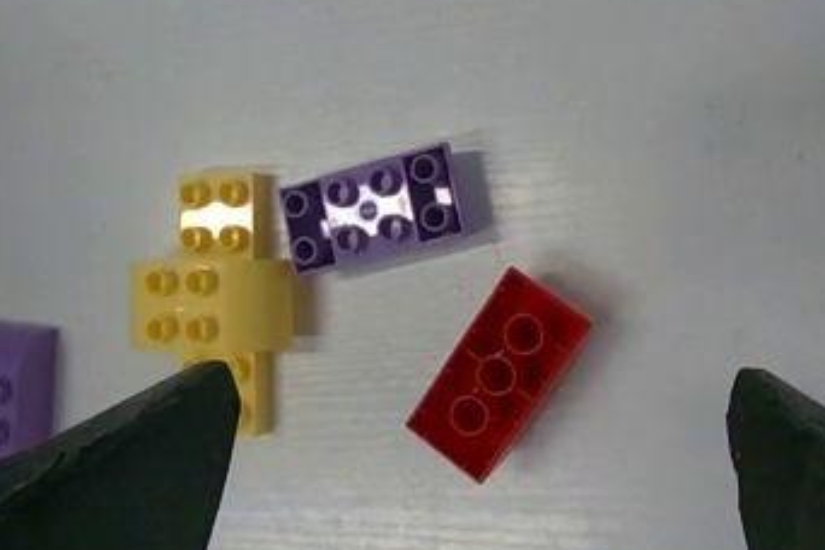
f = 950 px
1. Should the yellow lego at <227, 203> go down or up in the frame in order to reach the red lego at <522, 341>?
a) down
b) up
a)
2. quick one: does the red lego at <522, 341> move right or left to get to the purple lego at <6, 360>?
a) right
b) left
b)
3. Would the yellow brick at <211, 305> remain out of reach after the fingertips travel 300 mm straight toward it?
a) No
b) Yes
a)
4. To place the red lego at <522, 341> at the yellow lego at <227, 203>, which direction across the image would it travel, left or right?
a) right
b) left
b)
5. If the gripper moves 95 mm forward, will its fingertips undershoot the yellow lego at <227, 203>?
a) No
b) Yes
b)
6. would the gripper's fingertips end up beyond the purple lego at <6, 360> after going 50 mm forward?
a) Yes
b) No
b)
